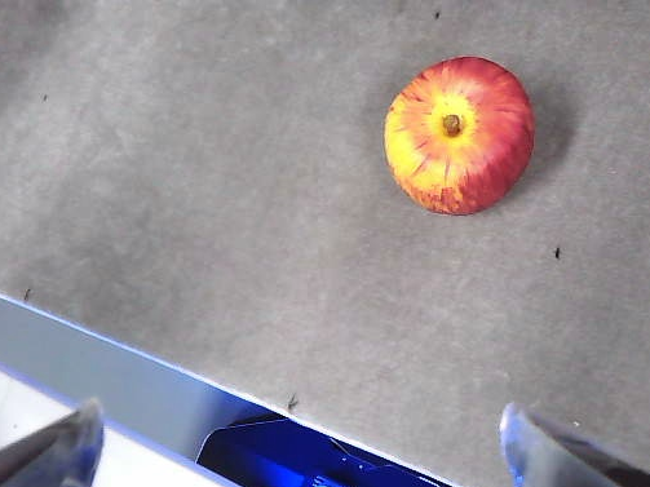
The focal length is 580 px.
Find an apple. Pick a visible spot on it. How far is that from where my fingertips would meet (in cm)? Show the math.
Where the fingertips would meet: at (307, 420), depth ~ 13.4 cm
Apple: at (459, 129), depth ~ 27.0 cm
Forward = object depth - fingertip depth = 27.0 - 13.4 = 13.6 cm
Right of the fingertips ~ 7.0 cm
Down from the fingertips ~ -10.8 cm
Distance = sqrt(forward**2 + right**2 + down**2) = sqrt(13.6**2 + 7.0**2 + (-10.8)**2) = 18.7 cm
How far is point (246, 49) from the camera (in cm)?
39.7
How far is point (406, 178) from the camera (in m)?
0.281
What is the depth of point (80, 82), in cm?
44.5
